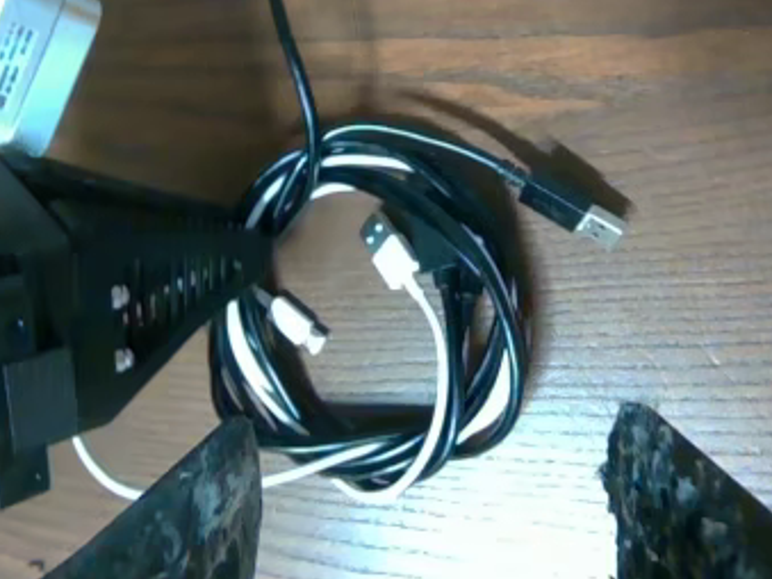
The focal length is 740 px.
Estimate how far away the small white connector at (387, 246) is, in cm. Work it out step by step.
Real size ≈ 2.7 cm
Edge pixels: (369, 217), (409, 283)
Size in the image = √((409 − 369)² + (283 − 217)²) = 77 px
Depth = focal length × real size ÷ size in the image = 740 × 2.7 ÷ 77 = 25.9 cm
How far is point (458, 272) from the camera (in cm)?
24.2
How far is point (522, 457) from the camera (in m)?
0.24
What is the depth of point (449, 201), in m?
0.24
